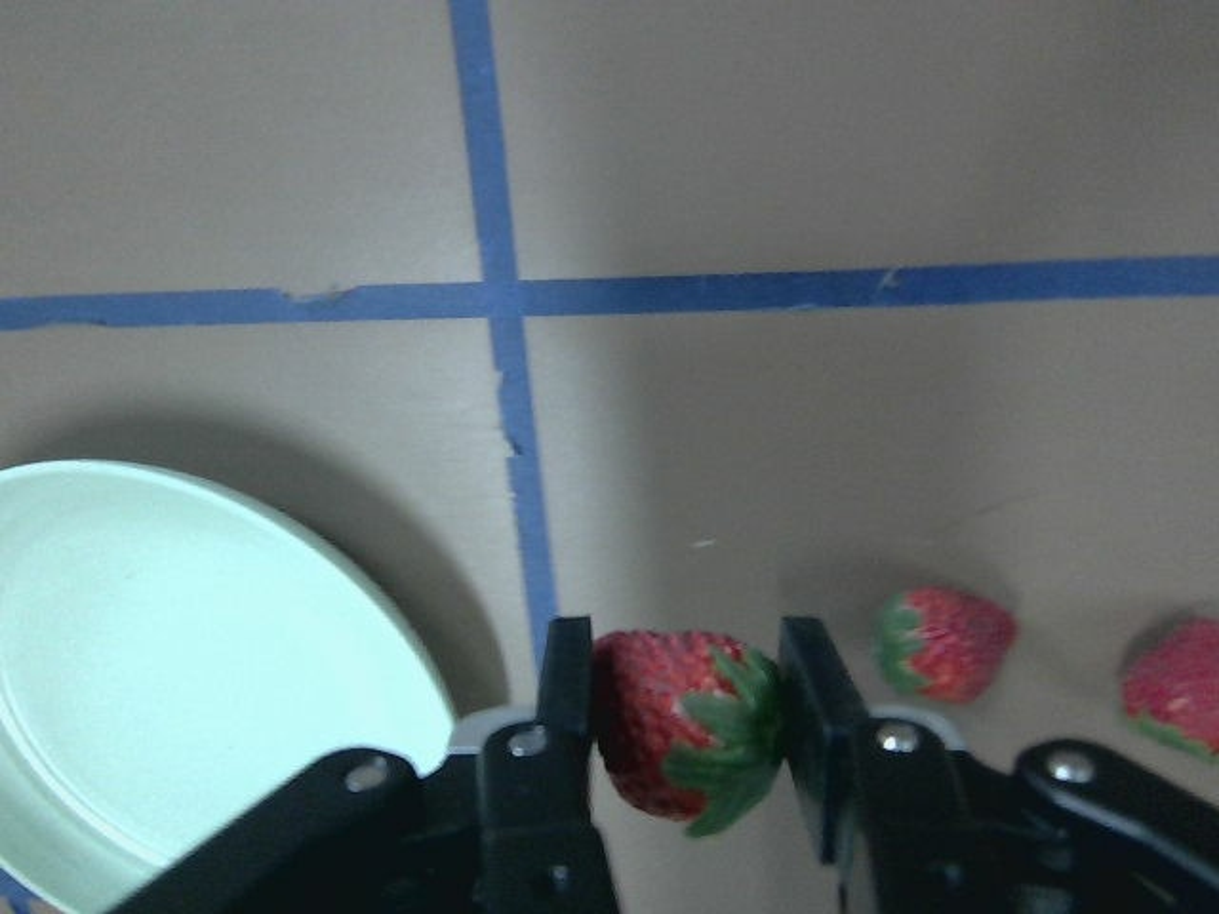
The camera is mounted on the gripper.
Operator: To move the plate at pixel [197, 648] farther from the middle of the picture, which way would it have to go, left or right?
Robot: left
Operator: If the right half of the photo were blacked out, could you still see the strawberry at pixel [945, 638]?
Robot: no
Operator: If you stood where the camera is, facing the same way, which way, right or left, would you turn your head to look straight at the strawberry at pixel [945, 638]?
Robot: right
